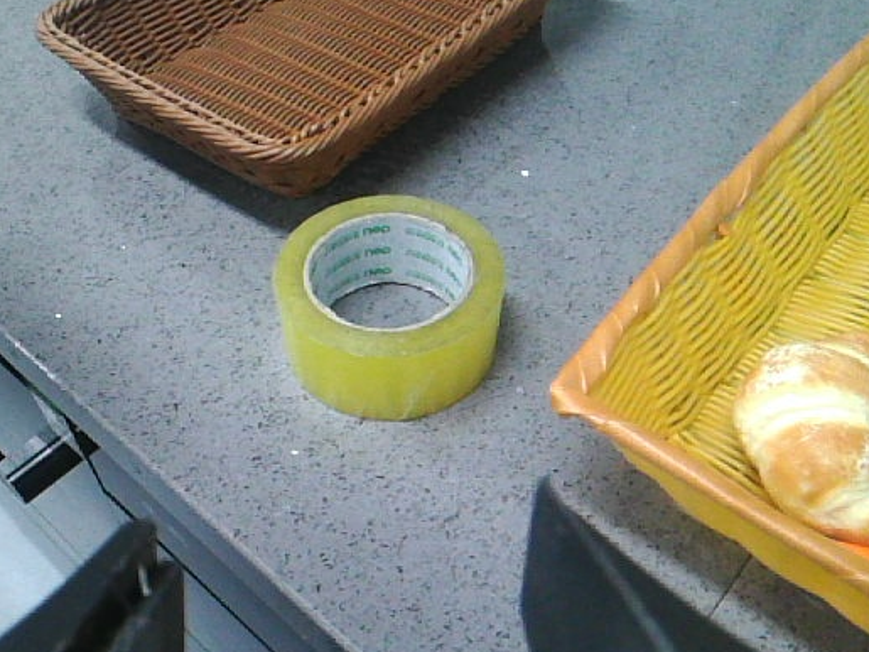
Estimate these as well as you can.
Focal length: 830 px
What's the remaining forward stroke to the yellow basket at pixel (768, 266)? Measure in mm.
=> 301 millimeters
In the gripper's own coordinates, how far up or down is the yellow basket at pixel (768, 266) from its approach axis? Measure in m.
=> 0.036 meters down
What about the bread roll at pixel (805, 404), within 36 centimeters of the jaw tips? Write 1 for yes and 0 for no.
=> 1
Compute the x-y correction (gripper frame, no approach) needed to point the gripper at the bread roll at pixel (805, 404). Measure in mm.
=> 176 millimeters right, 61 millimeters down
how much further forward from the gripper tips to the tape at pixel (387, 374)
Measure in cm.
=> 24.5 centimeters
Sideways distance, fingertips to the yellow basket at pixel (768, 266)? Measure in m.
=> 0.209 meters right
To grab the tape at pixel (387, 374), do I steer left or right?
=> right
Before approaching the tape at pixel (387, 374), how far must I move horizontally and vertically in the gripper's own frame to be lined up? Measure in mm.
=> 21 millimeters right, 70 millimeters down
